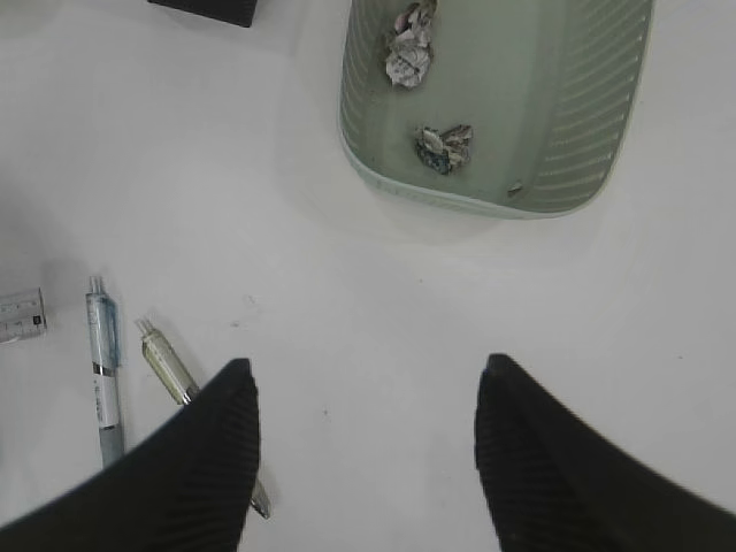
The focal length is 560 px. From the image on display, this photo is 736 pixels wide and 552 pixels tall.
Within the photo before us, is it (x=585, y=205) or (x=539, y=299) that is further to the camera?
(x=539, y=299)

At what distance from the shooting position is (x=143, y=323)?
0.366 meters

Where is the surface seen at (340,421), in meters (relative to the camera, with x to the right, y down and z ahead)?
(-0.019, 0.109, 0.369)

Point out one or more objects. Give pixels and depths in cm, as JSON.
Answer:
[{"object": "desk", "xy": [380, 299], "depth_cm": 37.6}, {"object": "olive pen", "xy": [174, 368], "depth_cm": 35.9}, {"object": "blue pen", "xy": [105, 368], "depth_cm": 35.6}, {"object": "basket", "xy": [598, 128], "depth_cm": 32.6}, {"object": "ruler", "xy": [21, 316], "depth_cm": 36.2}]

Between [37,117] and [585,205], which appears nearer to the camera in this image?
[585,205]

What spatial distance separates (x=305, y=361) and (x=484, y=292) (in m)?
0.128

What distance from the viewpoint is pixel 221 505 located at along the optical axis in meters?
0.093

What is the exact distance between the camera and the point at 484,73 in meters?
0.390

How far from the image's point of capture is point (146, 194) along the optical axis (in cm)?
37.4

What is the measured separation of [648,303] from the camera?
385mm

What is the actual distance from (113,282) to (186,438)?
31.7 centimetres

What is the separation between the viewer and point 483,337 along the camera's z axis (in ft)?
1.238

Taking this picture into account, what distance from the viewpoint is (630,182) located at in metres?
0.390

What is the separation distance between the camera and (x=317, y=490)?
366 millimetres

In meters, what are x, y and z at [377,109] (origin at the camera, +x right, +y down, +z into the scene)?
(0.005, -0.098, 0.382)

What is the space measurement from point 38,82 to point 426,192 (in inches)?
10.92

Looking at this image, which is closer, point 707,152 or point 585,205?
point 585,205
